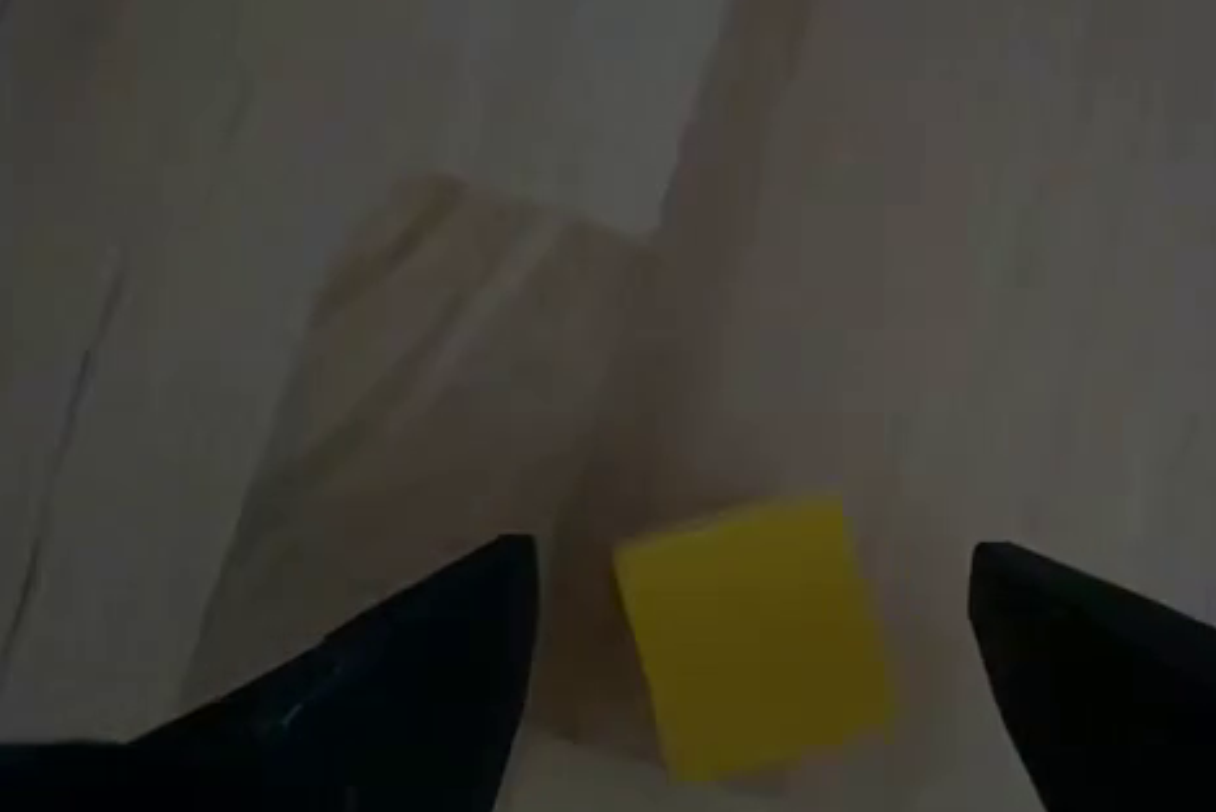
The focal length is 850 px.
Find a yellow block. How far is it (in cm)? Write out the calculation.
Position in the image: (755, 629)
Opposite edges: (723, 517), (788, 757)
Apparent span = √((788 - 723)² + (757 - 517)²) = 249 px
Real span ≈ 3.0 cm
Distance from the camera = focal length · real span / apparent span = 850 · 3.0 / 249 = 10.2 cm
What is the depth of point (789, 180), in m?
0.139
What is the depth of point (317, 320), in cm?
13.0
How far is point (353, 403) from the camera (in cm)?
13.0
